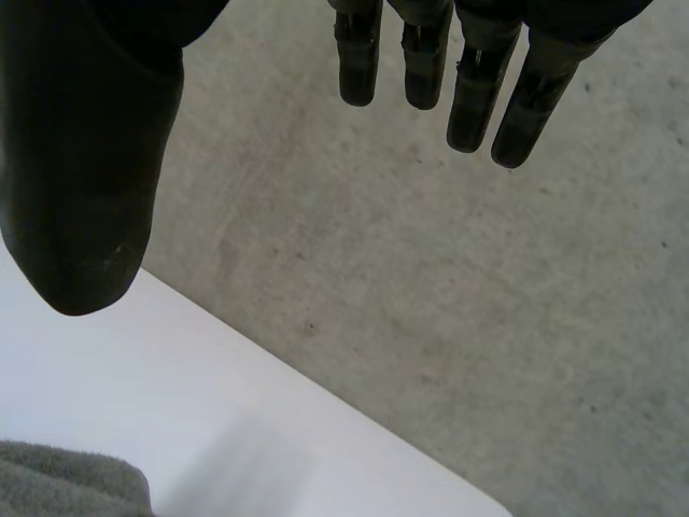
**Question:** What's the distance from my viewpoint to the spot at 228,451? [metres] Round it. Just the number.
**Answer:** 0.45

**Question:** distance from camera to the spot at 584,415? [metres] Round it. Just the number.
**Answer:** 0.64

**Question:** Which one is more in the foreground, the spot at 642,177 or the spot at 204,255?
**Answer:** spot at 642,177

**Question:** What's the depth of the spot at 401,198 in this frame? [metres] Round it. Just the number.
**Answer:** 0.65

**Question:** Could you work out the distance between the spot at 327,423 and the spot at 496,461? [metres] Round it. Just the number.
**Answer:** 0.29

